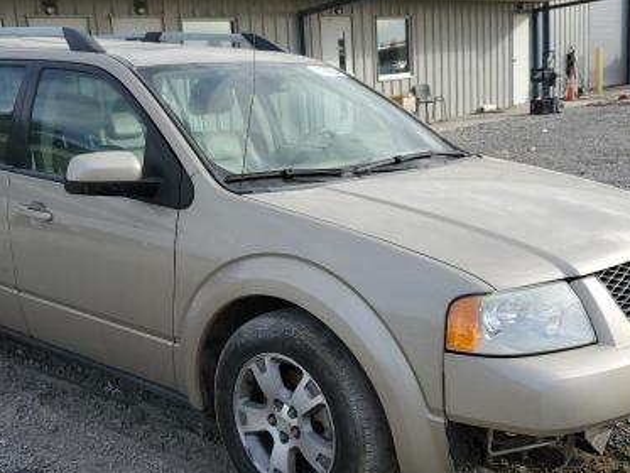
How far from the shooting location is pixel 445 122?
814 inches

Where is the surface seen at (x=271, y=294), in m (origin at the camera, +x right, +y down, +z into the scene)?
(-0.16, 0.21, 3.20)

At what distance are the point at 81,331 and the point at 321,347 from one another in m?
1.46

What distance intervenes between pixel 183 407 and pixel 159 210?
125 cm

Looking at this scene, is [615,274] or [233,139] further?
[233,139]

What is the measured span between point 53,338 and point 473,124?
1622cm

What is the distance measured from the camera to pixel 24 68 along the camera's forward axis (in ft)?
14.4

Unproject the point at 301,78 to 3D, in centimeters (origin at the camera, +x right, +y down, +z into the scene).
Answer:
(-7, -78, 444)

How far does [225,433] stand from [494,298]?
126 centimetres

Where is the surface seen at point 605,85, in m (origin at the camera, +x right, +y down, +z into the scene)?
(9.87, -5.12, 30.68)

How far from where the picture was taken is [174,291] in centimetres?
353

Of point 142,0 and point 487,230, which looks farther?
point 142,0

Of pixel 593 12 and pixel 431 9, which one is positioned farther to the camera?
pixel 593 12

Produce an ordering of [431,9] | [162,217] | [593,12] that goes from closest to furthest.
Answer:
[162,217], [431,9], [593,12]

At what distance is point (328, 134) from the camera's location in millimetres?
4119

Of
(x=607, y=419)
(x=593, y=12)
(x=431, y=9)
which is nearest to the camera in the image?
(x=607, y=419)

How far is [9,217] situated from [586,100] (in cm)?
2363

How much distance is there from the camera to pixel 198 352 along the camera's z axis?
350 centimetres

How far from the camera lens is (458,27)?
70.3 feet

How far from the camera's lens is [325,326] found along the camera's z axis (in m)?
3.11

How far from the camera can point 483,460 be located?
304cm

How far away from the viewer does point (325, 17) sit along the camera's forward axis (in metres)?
17.4

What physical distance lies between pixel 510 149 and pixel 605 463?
36.3ft
